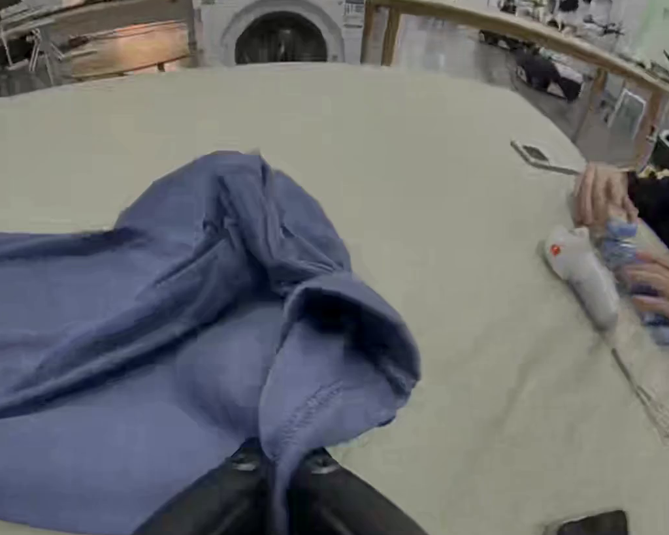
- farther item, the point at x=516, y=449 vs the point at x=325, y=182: The point at x=325, y=182
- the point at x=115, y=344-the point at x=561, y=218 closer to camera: The point at x=115, y=344
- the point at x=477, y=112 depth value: 70.1 cm
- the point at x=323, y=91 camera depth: 68.6 cm
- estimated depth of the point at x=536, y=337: 30.9 cm
